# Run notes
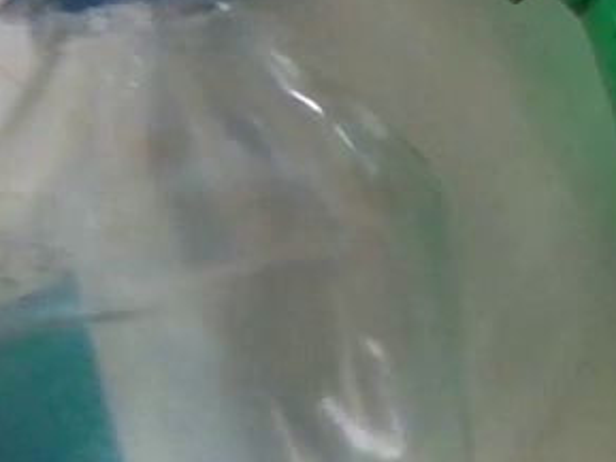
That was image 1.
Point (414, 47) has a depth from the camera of 11.5cm.
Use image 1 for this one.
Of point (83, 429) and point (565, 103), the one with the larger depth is point (565, 103).
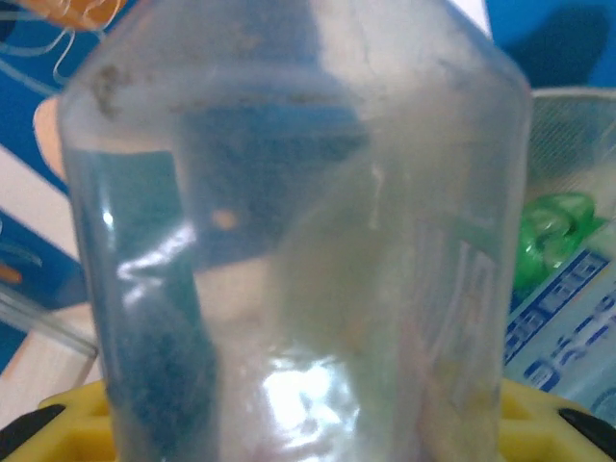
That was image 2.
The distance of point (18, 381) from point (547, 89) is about 98.6cm.
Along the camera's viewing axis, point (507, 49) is 30.4cm out.
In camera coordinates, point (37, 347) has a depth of 80.1cm.
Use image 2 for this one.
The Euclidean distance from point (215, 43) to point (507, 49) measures 24.8cm.
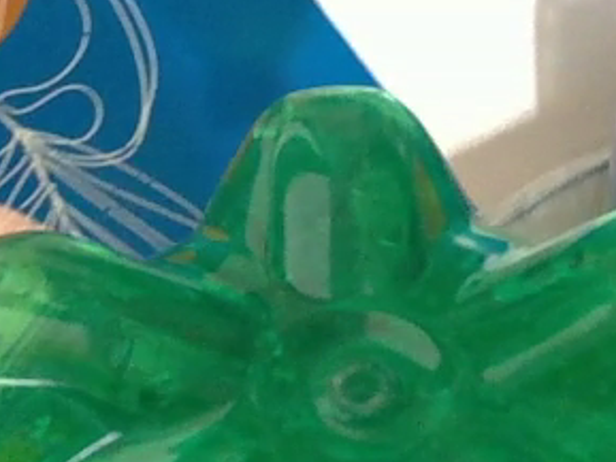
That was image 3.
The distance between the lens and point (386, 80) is 39.7cm.
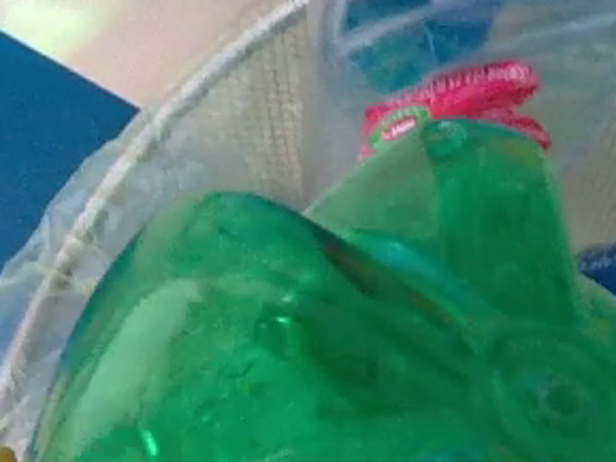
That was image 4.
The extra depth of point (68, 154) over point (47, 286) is 8.1cm.
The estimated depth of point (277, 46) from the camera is 22.7cm.
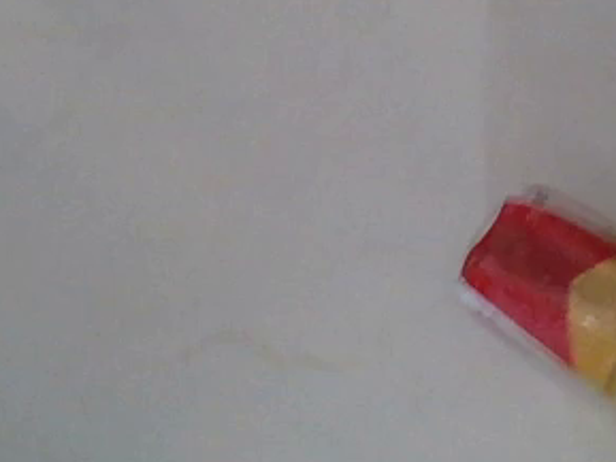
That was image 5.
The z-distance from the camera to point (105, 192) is 50.3cm.
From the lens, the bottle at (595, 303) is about 30.1cm away.
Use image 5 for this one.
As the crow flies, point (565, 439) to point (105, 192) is 29.8cm.
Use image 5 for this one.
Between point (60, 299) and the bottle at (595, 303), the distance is 30.6cm.
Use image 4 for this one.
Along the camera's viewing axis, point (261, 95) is 23.7cm out.
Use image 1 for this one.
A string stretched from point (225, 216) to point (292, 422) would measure 1.9cm.
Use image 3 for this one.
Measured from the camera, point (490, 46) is 37.9cm away.
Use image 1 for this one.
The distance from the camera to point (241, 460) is 7.3cm.
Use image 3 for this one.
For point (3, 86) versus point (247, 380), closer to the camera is point (247, 380).
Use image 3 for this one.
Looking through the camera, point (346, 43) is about 38.8cm away.
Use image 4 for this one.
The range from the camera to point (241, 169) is 25.2cm.
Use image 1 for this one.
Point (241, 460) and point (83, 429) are 1.3cm apart.
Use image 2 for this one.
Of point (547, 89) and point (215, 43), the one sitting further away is point (547, 89).
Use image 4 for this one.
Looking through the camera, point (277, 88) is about 23.6cm away.
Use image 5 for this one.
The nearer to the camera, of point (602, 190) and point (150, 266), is point (602, 190).
